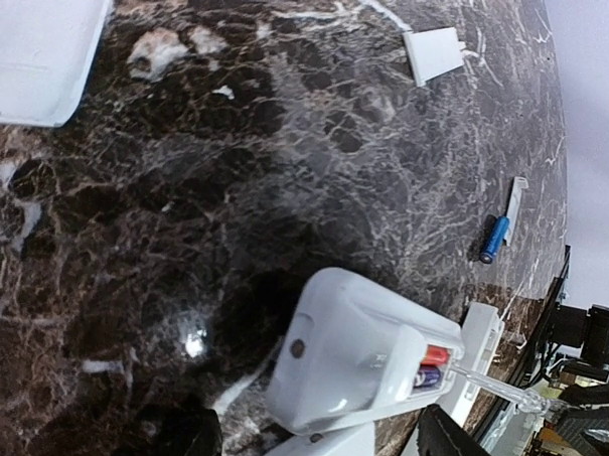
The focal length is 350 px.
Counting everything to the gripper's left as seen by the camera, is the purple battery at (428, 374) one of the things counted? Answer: no
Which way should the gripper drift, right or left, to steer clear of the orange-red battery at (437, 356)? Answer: left
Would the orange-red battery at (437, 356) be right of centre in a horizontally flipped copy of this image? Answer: no
